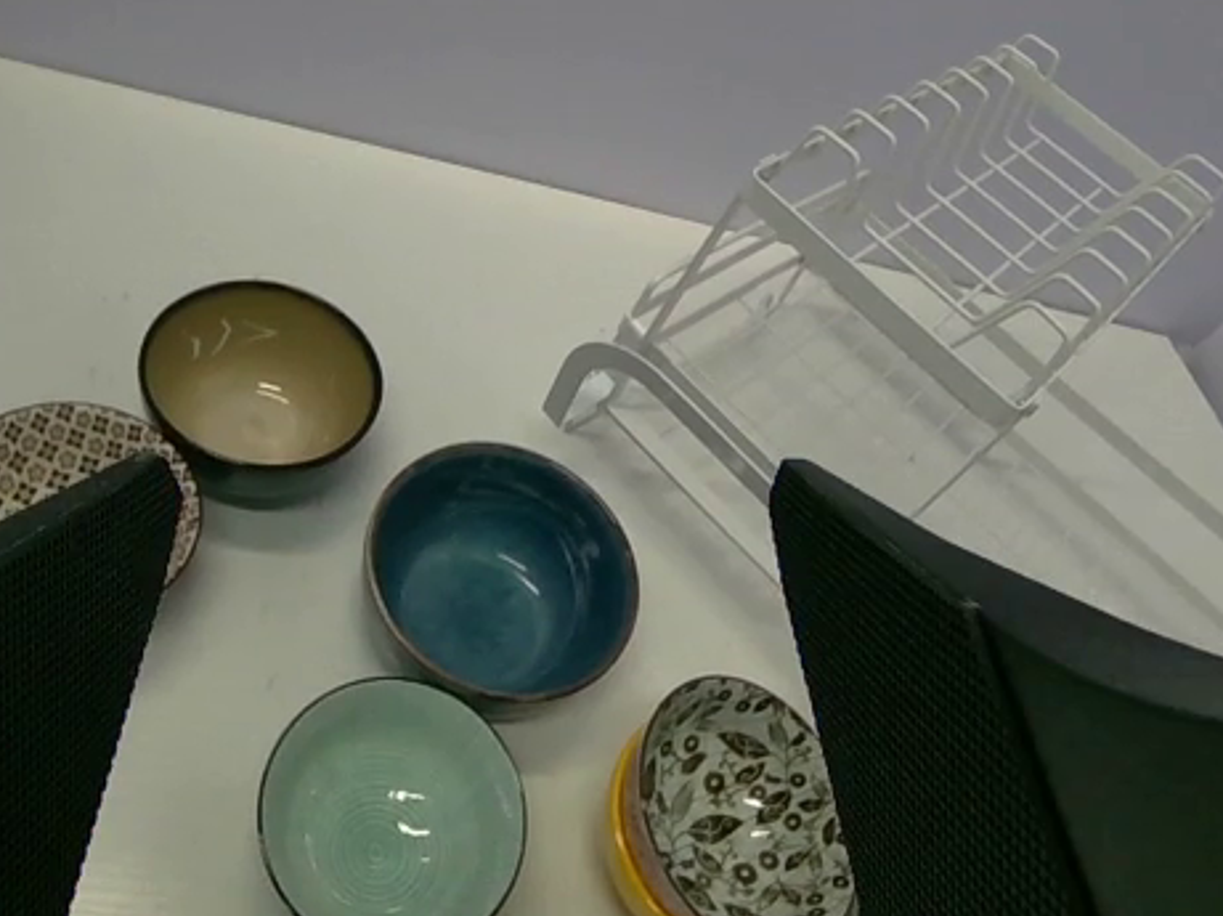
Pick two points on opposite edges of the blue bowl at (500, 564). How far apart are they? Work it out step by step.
Real span ≈ 13.5 cm
Edge pixels: (427, 458), (574, 688)
Span in the image = √((574 - 427)² + (688 - 458)²) = 273 px
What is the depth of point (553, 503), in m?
0.56
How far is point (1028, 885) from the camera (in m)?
0.07
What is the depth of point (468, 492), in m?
0.56
